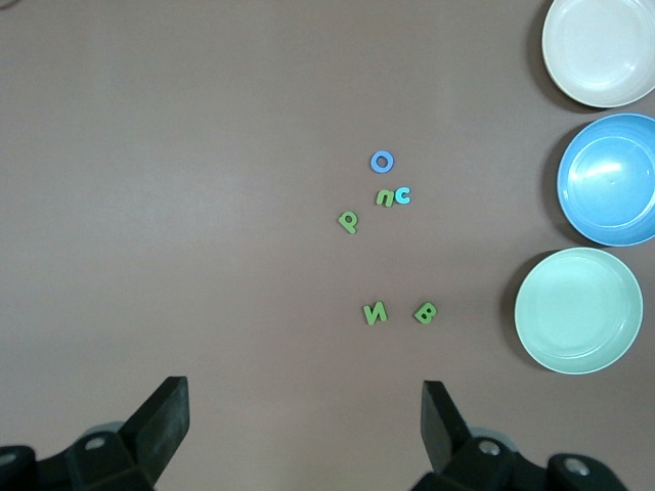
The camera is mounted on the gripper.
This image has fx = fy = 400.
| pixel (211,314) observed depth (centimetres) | 62.6 |
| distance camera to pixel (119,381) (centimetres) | 63.3 |
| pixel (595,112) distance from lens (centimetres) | 60.4 |
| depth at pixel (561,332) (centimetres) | 62.5 |
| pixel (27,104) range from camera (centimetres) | 60.0 |
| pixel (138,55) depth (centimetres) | 59.5 |
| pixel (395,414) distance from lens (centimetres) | 64.0 |
